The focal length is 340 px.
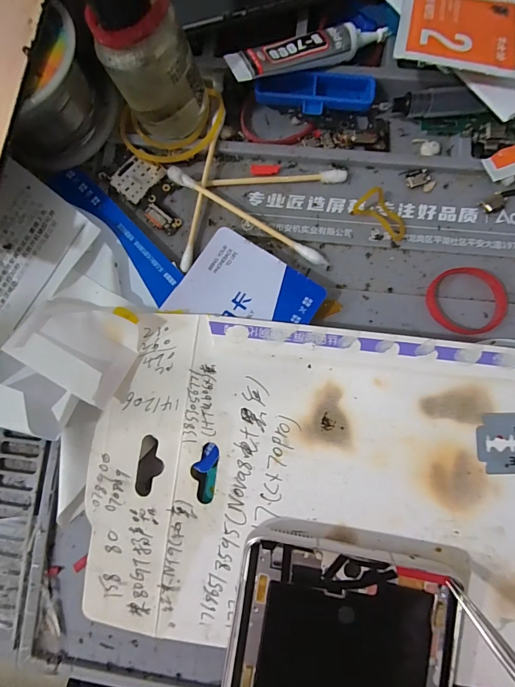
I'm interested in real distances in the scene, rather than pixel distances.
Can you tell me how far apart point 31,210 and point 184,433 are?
11.5cm

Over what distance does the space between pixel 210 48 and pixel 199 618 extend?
0.232 m

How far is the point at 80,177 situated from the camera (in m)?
0.153

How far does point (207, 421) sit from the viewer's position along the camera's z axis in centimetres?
13.0

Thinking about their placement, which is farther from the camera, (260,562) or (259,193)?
(259,193)

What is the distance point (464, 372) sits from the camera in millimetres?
128

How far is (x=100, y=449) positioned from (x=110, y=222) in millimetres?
95

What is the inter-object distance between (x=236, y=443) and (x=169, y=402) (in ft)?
0.099

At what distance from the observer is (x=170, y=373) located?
5.23 inches

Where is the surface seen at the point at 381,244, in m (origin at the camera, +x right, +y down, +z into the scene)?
(0.054, -0.043, 0.147)

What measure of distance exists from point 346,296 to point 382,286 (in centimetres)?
1.6

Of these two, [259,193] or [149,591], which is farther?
[259,193]

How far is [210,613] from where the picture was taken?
122 millimetres

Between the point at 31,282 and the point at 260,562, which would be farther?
the point at 31,282

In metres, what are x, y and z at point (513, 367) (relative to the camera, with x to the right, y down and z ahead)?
(0.096, 0.009, 0.127)

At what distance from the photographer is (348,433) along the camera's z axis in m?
0.129

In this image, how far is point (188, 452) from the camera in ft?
0.422

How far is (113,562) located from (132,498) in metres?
0.024

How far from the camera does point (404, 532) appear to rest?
12.5 centimetres

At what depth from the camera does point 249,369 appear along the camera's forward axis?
13.3cm

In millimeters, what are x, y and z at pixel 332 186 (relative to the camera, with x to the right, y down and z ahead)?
(33, -70, 150)
